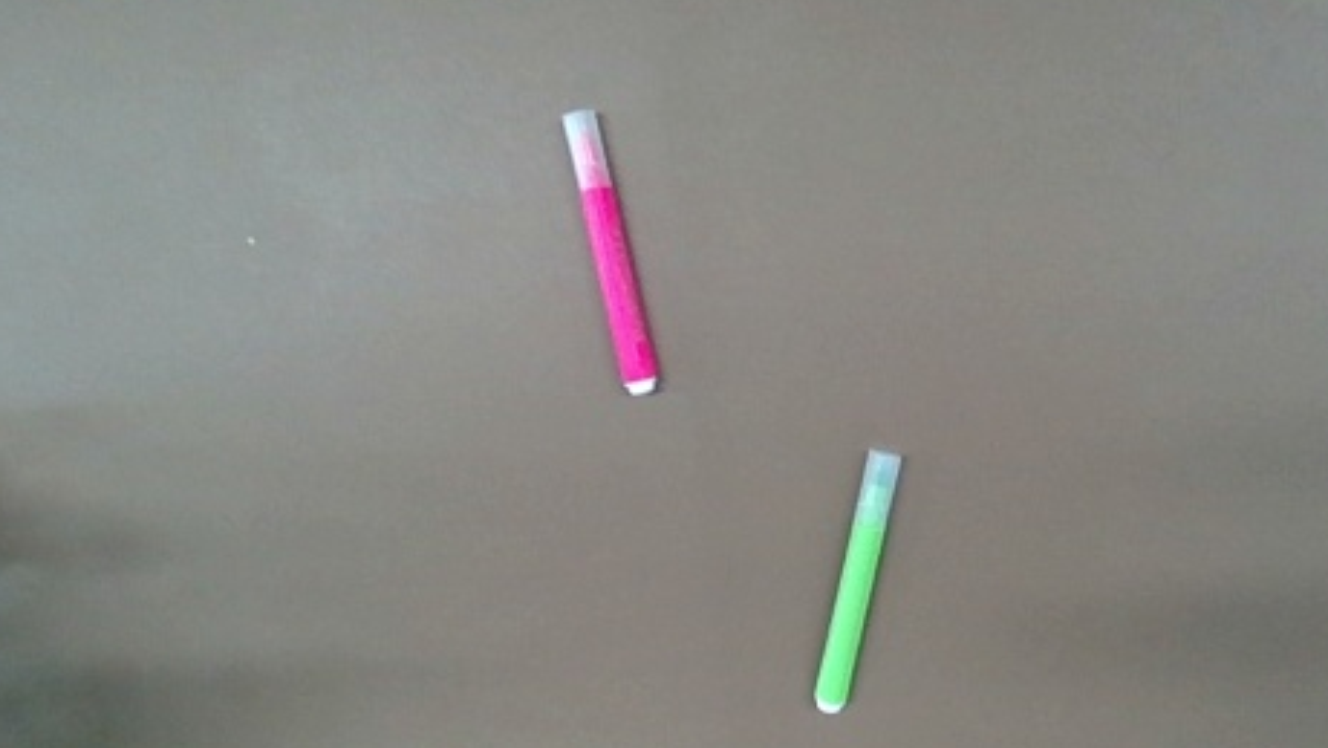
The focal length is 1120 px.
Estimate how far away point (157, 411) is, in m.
0.577
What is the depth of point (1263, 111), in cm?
48.2
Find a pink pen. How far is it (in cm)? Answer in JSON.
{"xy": [639, 365], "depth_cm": 52.9}
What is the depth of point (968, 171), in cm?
50.3
